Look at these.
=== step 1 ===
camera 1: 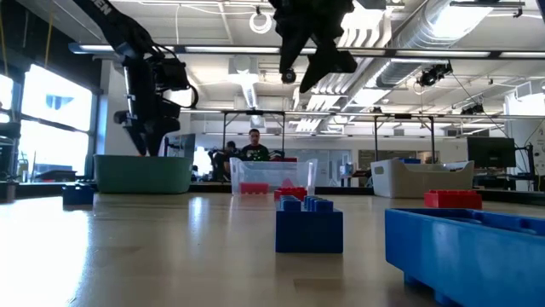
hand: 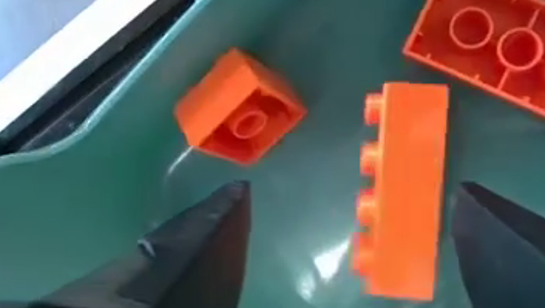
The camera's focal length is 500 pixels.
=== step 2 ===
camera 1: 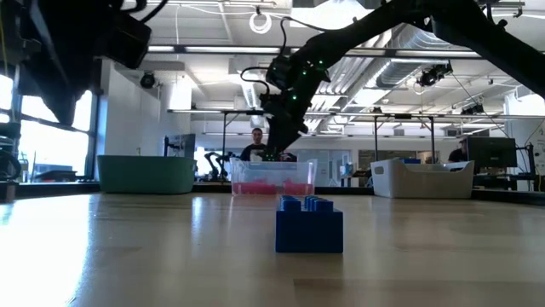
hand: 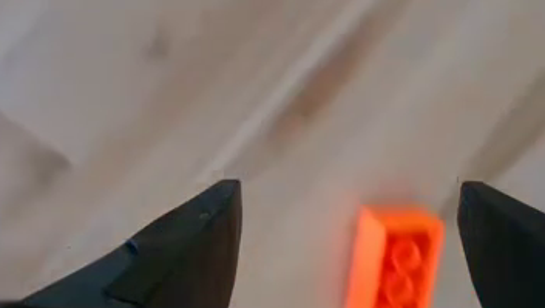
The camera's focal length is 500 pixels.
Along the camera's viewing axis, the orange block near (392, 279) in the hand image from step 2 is 0.23 meters out.
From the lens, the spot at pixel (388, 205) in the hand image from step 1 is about 0.15 meters away.
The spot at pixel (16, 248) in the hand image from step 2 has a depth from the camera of 0.19 meters.
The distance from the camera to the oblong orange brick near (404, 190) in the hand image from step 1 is 0.15 meters.
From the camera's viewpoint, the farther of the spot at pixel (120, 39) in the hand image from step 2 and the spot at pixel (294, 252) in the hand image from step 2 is the spot at pixel (294, 252) in the hand image from step 2.
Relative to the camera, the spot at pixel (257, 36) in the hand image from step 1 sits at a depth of 0.18 meters.
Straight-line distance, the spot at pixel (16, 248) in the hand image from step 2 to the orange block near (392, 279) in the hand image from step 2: 0.15 meters.
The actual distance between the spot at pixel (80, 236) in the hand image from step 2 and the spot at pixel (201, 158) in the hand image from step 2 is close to 0.05 meters.
